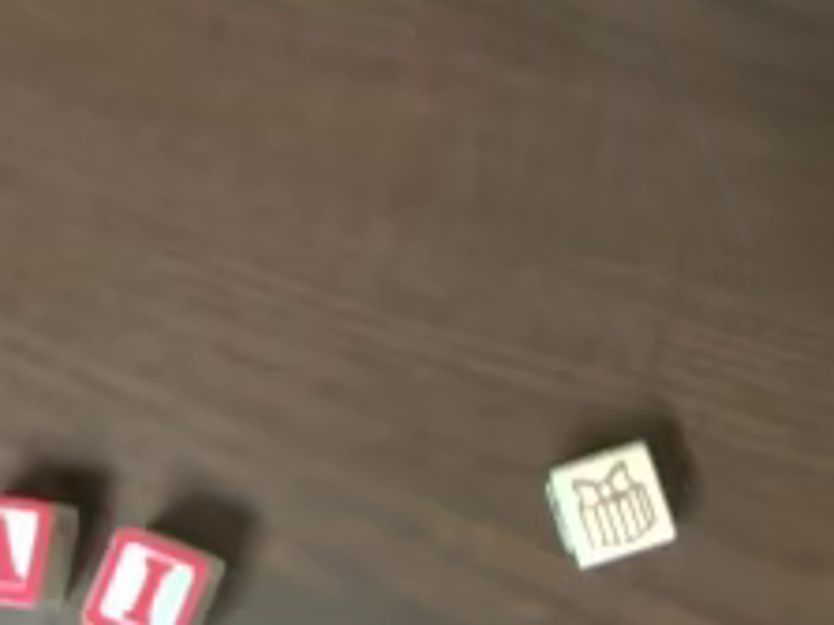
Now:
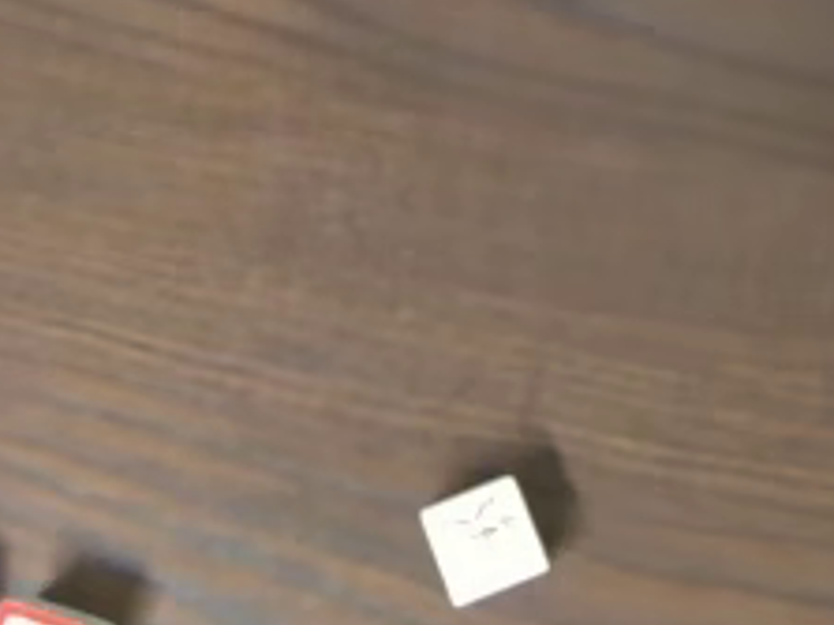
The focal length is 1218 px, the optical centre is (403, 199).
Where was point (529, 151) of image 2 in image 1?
[663, 123]
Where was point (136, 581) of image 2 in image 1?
[248, 520]
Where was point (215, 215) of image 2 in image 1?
[343, 160]
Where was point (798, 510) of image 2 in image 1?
out of view
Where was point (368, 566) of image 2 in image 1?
[483, 523]
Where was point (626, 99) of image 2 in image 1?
[763, 79]
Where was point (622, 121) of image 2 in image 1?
[758, 101]
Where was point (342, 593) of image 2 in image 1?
[454, 547]
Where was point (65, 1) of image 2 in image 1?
out of view
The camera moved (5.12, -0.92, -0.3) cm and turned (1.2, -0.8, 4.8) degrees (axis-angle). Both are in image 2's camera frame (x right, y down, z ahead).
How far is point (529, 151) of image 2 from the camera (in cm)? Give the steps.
In image 1: (663, 123)
Lens distortion: small
Without the rotation = (663, 123) rotated by (-1.2, 0.8, -4.8) degrees = (674, 126)
Parallax in x = 674 − 529 = 145 px
Pixels from centre = 674 − 403 = 271 px
Depth = (focal length × move right − pixels from centre × move ahead) ÷ parallax = (1218 × 5.12 − 271 × (-0.3)) ÷ 145 = (6236.16 − (-81.3)) ÷ 145 = 6317.46 ÷ 145 = 43.6 cm
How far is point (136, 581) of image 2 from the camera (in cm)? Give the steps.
In image 1: (248, 520)
Lens distortion: small
Without the rotation = (248, 520) rotated by (-1.2, 0.8, -4.8) degrees = (293, 558)
Parallax in x = 293 − 136 = 157 px
Pixels from centre = 293 − 403 = -110 px
Depth = (focal length × move right − pixels from centre × move ahead) ÷ parallax = (1218 × 5.12 − (-110) × (-0.3)) ÷ 157 = (6236.16 − 33) ÷ 157 = 6203.16 ÷ 157 = 39.5 cm
